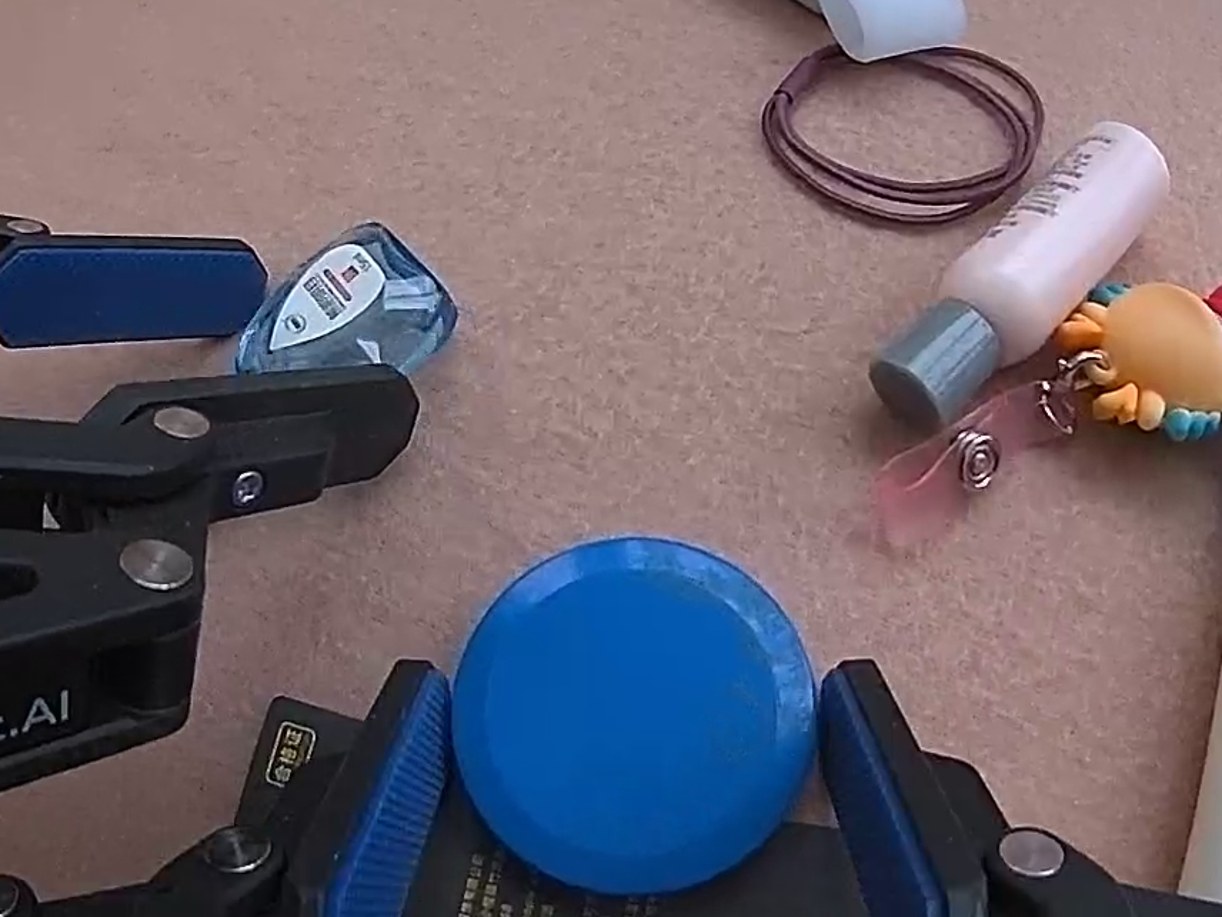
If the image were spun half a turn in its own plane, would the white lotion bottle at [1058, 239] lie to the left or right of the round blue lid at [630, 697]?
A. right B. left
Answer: B
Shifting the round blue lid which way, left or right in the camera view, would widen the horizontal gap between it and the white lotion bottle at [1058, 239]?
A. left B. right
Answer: A
